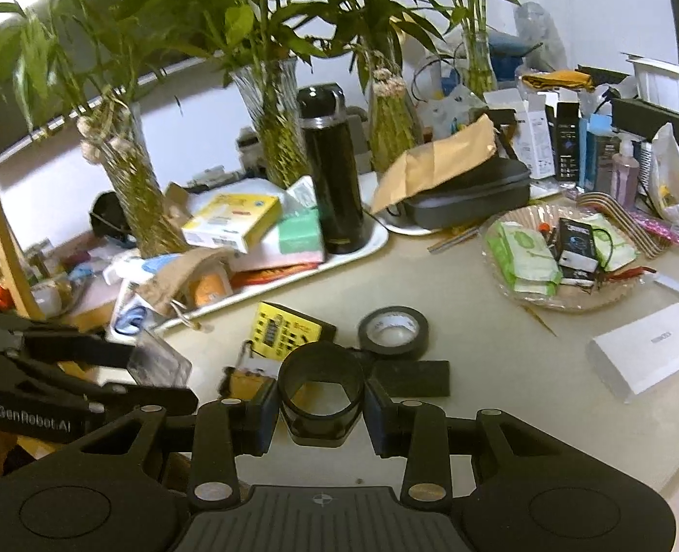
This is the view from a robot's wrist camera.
1. How far away from the viewer does the spot at pixel (496, 348) sit? Report lengths in centimeters.
33.6 centimetres
2. how far between the spot at pixel (293, 179) and the spot at pixel (496, 348)
Report lengths in centimeters.
41.8 centimetres
3. Estimate the camera's range to the spot at pixel (39, 490). Report lengths in centimeters.
3.9 centimetres
4. Straight-line distance, the spot at pixel (226, 136) to the spot at pixel (39, 490)? Report lengths in centimeters.
111.4 centimetres
5. Along the viewing direction, how far away is the spot at pixel (486, 65)? Report lengths in centimeters.
64.5 centimetres
